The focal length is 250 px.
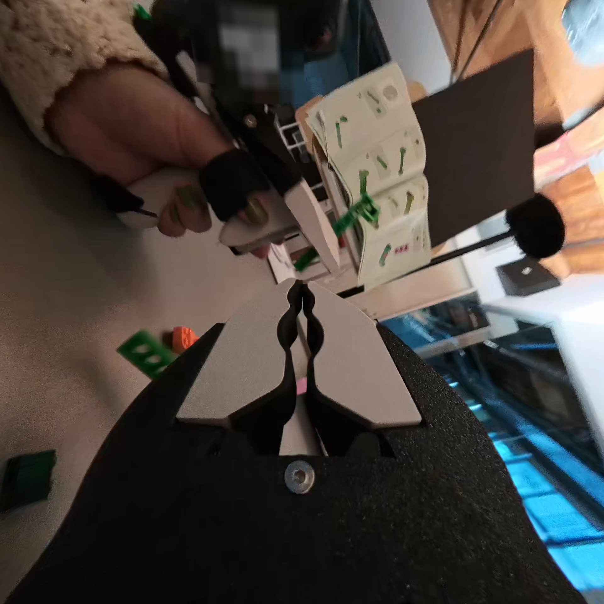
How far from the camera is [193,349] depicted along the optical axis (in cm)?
8.3

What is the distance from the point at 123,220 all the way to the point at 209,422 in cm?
16.3

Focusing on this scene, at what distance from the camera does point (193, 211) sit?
0.153 m

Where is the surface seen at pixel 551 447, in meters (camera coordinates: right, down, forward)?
(3.579, 2.084, 3.629)

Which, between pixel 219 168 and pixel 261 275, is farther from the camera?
pixel 261 275

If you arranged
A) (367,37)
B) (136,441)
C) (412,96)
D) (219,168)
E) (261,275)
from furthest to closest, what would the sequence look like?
1. (367,37)
2. (412,96)
3. (261,275)
4. (219,168)
5. (136,441)

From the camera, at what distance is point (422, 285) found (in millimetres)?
3729

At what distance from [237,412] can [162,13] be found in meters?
0.205

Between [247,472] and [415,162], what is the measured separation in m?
0.562

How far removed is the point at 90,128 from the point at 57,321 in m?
0.099

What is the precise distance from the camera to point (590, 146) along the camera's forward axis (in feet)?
6.258

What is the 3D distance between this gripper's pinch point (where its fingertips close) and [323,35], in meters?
0.157

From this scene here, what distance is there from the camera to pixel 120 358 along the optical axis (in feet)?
0.462

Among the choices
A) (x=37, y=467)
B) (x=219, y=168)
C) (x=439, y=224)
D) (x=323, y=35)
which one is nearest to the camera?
(x=37, y=467)

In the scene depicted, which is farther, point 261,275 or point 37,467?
point 261,275

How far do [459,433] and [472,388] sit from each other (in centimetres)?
609.7

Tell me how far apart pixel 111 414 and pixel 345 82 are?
17.617 feet

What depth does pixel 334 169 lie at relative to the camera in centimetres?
44.8

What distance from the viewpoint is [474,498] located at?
5.0 centimetres

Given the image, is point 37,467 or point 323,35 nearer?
point 37,467

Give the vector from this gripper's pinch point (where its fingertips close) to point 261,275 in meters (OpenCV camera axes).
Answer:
(-0.065, -0.033, 0.269)

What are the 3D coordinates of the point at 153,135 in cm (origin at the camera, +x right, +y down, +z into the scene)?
(-7.6, -8.5, 12.9)

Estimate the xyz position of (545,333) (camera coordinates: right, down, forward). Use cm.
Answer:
(265.8, 34.6, 277.1)

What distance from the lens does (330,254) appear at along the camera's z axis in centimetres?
15.1

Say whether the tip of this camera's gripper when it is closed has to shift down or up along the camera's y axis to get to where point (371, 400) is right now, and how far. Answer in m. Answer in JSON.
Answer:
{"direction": "down", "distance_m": 0.036}

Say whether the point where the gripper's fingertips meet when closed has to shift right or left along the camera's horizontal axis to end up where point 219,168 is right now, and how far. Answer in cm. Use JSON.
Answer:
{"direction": "left", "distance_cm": 4.1}

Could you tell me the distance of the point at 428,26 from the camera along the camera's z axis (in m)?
3.348
